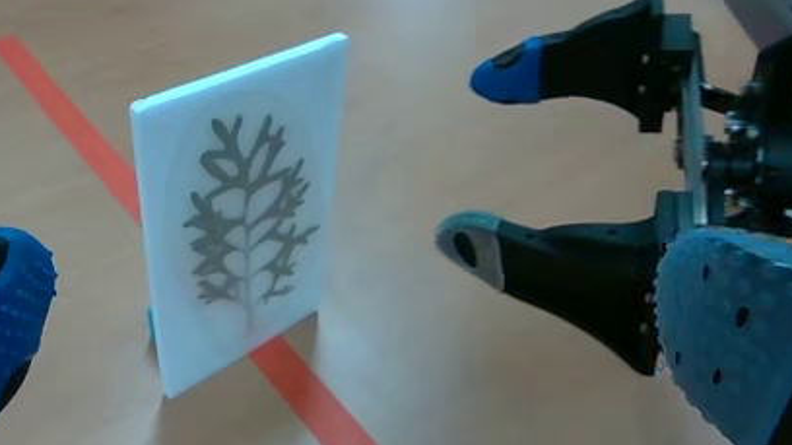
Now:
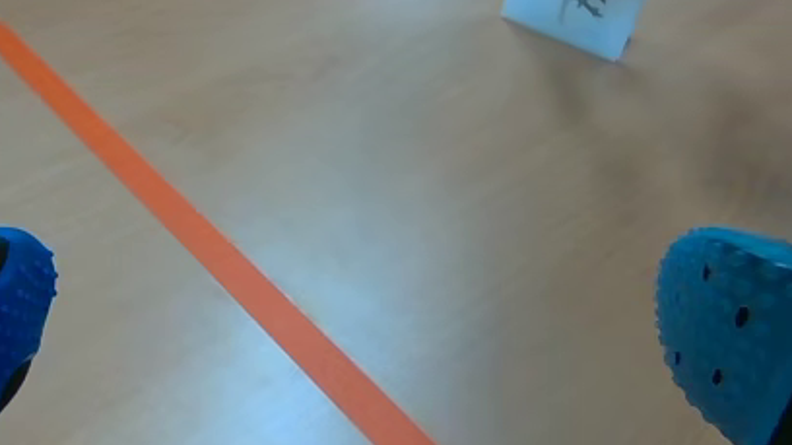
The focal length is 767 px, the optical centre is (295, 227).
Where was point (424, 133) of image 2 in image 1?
[422, 180]
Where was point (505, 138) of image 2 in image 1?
[502, 192]
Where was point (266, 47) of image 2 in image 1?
hidden
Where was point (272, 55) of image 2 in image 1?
hidden
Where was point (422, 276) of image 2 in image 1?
[413, 322]
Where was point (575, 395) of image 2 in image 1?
out of view
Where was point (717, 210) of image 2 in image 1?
hidden
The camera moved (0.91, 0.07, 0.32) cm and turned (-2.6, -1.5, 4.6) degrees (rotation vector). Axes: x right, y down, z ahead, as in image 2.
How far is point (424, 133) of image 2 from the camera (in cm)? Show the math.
In image 1: (422, 180)
Lens distortion: small
Corrected for the turn = (422, 180) rotated by (2.6, 1.5, -4.6) degrees = (438, 134)
Parallax in x = 438 - 424 = 14 px
Pixels from centre = 438 - 295 = 143 px
Depth = (focal length * move right - pixels from centre * move ahead) / parallax = (767 * 0.91 - 143 * 0.32) / 14 = (697.97 - 45.76) / 14 = 652.21 / 14 = 46.6 cm
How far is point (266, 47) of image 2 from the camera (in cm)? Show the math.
In image 1: hidden, so can't triangulate
Estimated depth: about 52.8 cm
